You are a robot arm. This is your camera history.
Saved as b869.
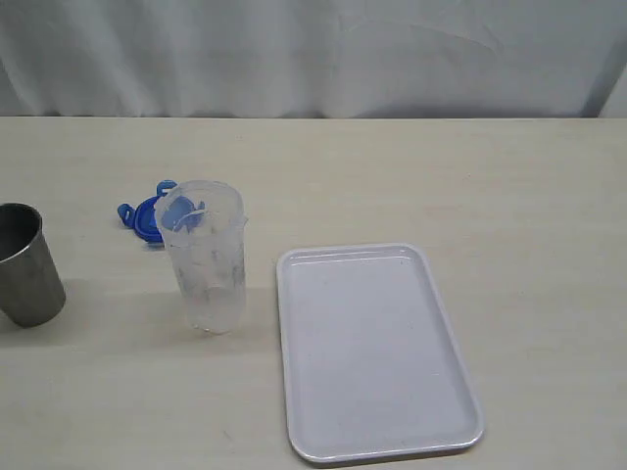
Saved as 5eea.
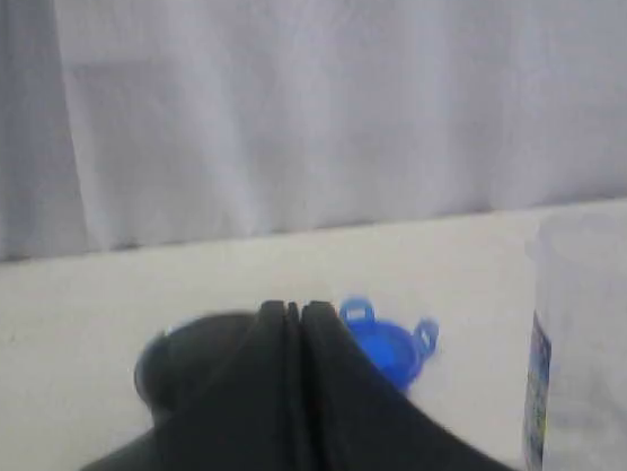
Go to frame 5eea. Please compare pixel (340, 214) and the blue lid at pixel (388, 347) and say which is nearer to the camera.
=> blue lid at pixel (388, 347)
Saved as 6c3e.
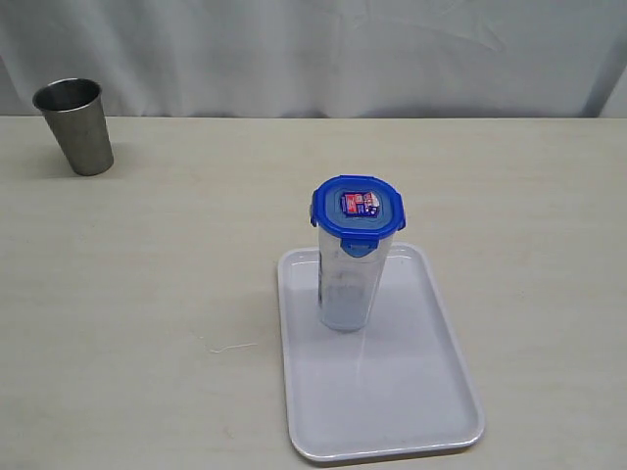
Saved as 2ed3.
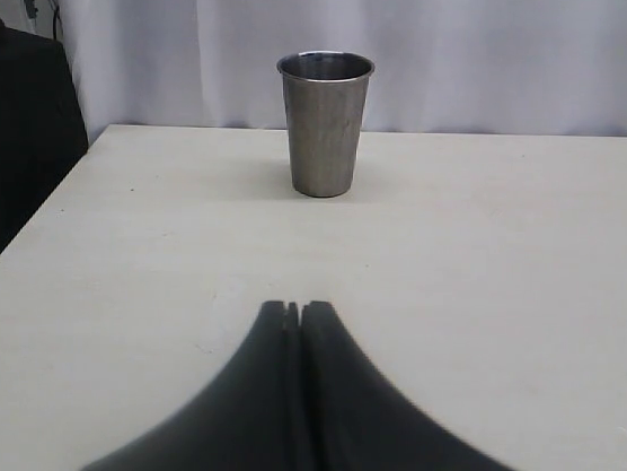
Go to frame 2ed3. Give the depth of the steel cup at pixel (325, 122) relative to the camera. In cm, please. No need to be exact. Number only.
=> 50
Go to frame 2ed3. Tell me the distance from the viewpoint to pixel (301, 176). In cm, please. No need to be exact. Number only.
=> 55
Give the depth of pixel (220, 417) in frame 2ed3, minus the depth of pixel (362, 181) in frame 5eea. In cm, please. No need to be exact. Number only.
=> -64
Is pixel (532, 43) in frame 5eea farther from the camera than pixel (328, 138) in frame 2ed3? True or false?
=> true
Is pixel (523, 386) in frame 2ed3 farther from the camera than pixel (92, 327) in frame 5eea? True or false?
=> false
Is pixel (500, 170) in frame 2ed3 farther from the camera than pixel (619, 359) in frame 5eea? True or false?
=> true
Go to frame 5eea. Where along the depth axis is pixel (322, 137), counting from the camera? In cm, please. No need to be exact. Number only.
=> 68
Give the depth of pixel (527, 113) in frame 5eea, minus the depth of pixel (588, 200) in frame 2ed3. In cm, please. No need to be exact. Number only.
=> 16
